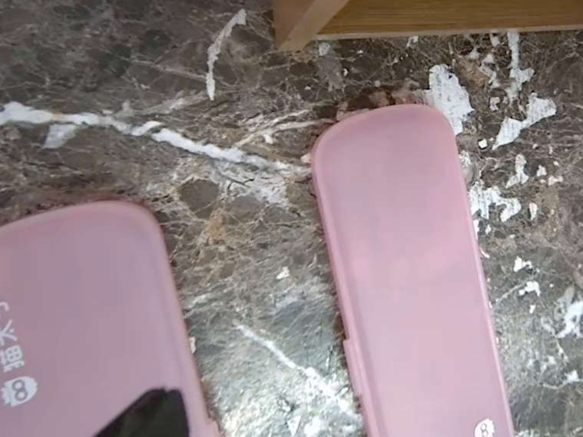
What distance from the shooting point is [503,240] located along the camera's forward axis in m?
0.280

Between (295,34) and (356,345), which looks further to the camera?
(356,345)

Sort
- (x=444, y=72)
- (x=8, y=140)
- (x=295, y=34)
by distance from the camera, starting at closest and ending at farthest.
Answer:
(x=295, y=34), (x=8, y=140), (x=444, y=72)

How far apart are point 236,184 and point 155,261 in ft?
0.151

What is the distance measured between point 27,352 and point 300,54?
155mm

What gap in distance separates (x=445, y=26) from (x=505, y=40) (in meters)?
0.052

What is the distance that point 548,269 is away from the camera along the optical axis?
0.935 feet

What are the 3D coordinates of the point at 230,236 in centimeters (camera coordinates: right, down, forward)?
(-2.5, 0.6, 26.1)

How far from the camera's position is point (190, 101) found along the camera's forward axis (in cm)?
25.1

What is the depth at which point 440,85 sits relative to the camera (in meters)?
0.265

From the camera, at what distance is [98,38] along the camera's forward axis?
0.242 meters

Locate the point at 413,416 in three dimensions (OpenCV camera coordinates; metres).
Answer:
(0.062, 0.090, 0.265)

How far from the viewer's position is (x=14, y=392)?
0.236 meters

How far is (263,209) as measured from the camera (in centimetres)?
26.2

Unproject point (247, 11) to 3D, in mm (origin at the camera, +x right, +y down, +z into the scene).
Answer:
(-20, -93, 248)

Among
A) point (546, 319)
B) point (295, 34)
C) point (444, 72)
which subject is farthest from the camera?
point (546, 319)

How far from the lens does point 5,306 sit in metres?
0.231

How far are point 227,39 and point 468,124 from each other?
0.430ft

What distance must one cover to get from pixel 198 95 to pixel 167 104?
0.043ft

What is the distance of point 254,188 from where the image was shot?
26.0cm

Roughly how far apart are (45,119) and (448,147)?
0.178 meters

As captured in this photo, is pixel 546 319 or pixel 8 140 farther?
pixel 546 319

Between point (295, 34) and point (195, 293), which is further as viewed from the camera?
point (195, 293)
